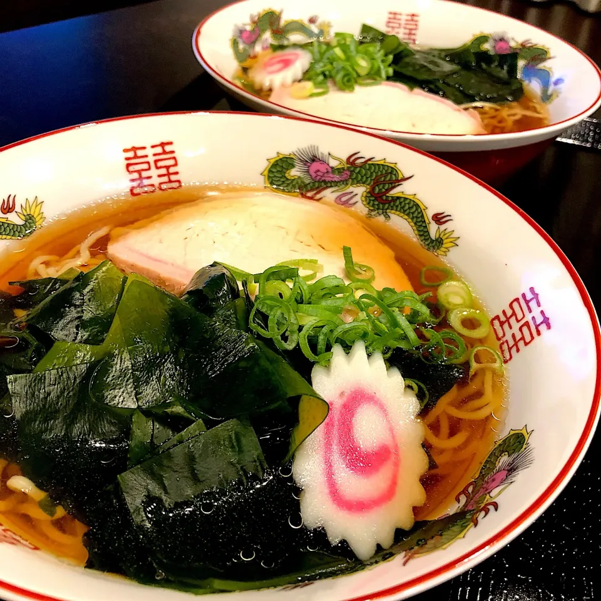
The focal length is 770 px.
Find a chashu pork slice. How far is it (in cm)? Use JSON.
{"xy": [250, 239], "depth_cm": 25.2}
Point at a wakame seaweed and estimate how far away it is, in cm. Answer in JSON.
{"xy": [453, 69], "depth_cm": 37.5}
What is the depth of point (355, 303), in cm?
22.0
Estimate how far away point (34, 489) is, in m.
0.195
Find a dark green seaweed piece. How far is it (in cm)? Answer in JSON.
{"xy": [203, 362], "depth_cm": 19.0}
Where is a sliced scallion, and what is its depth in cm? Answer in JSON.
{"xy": [472, 316], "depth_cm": 23.3}
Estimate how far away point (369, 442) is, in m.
0.199
